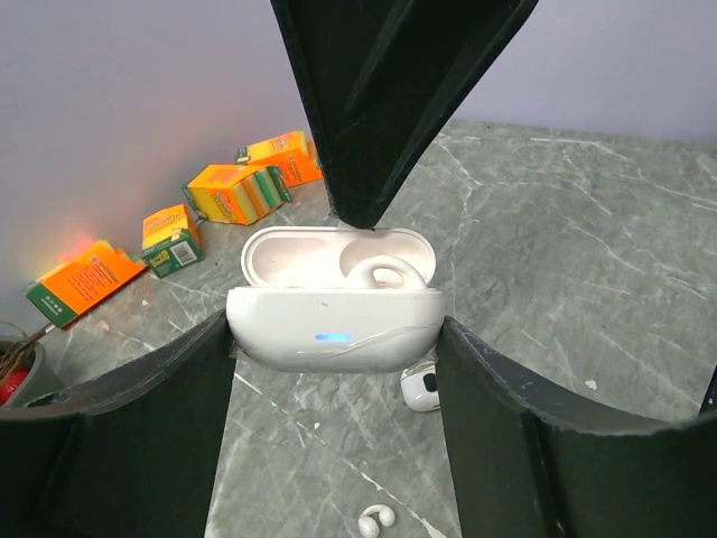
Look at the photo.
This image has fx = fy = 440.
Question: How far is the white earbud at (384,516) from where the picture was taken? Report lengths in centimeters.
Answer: About 32.8 centimeters

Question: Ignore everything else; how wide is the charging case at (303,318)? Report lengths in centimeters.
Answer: About 6.4 centimeters

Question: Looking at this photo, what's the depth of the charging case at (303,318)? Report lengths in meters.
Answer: About 0.127 meters

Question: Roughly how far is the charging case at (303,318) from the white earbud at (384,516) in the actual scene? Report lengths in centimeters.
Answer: About 26.7 centimeters

